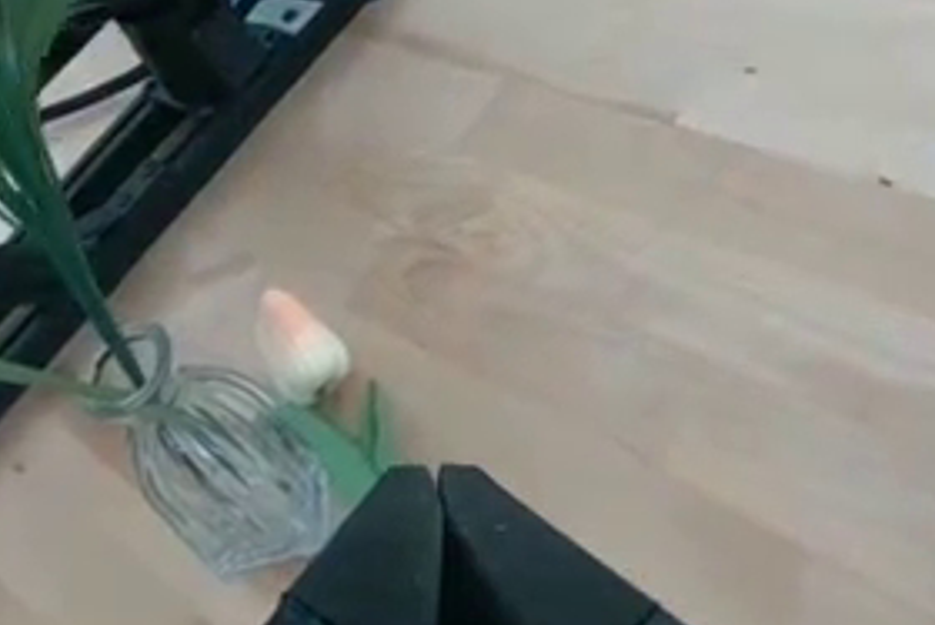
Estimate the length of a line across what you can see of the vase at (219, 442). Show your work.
Actual span: about 7.0 cm
Endpoints: (150, 505), (272, 395)
Span in the image = sqrt((272 - 150)^2 + (505 - 395)^2) = 164 px
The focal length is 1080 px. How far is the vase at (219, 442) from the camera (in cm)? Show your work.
Depth = focal length * actual span / span in the image = 1080 * 7.0 / 164 = 46.1 cm
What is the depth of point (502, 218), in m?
0.47
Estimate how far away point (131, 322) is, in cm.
53.2
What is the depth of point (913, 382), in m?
0.36
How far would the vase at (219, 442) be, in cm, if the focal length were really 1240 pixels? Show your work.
Depth = focal length * actual span / span in the image = 1240 * 7.0 / 164 = 52.9 cm
